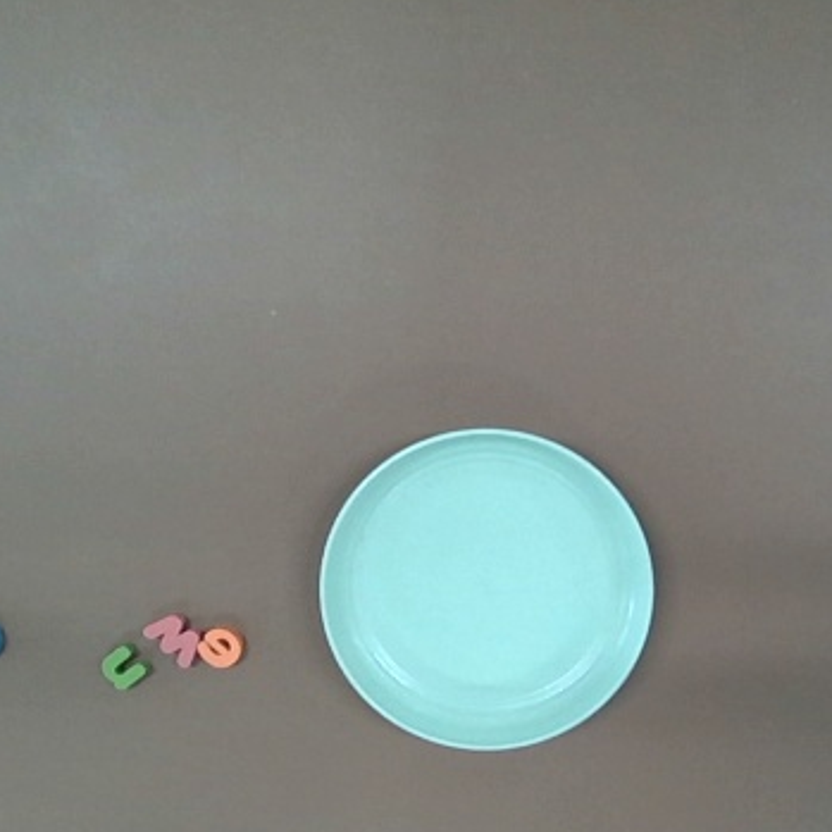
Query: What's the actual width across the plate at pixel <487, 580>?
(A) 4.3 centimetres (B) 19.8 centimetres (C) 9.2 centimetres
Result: (B)
